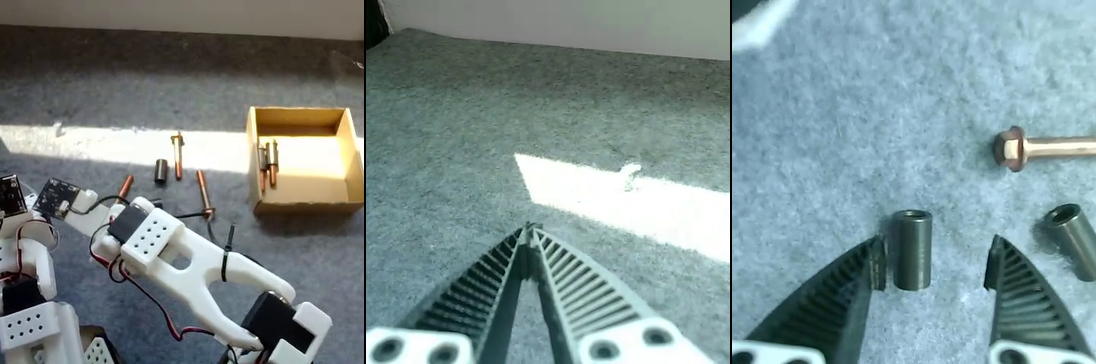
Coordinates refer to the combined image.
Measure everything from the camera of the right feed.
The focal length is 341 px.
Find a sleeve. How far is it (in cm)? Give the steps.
Location: (913, 250)
Edge pixels: (906, 210), (906, 290)
Size in the image = 290 - 210 = 80 px
Physical size ≈ 3.6 cm
Distance from the camera = focal length · physical size / size in the image = 341 · 3.6 / 80 = 15.3 cm
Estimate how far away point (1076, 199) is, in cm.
16.4
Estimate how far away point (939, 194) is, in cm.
16.1
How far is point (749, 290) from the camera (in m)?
0.165
